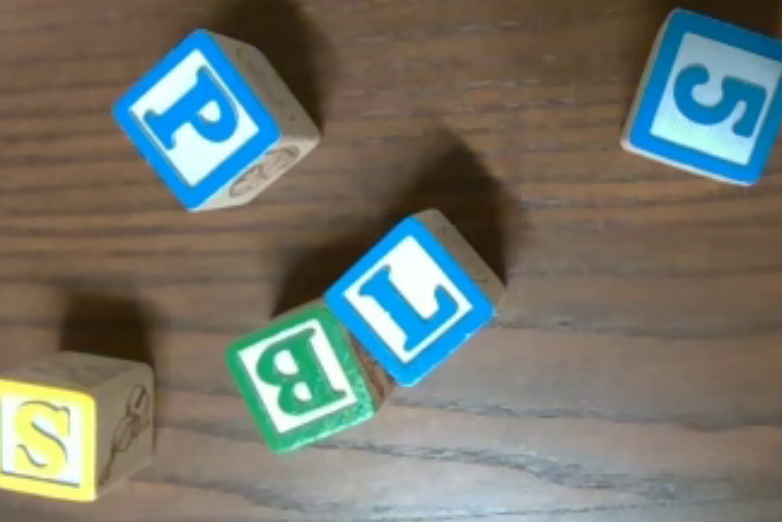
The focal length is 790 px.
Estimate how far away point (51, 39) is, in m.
0.20
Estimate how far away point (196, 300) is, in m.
0.22
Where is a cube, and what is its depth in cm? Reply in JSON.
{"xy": [66, 407], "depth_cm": 19.6}
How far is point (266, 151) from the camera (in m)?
0.18
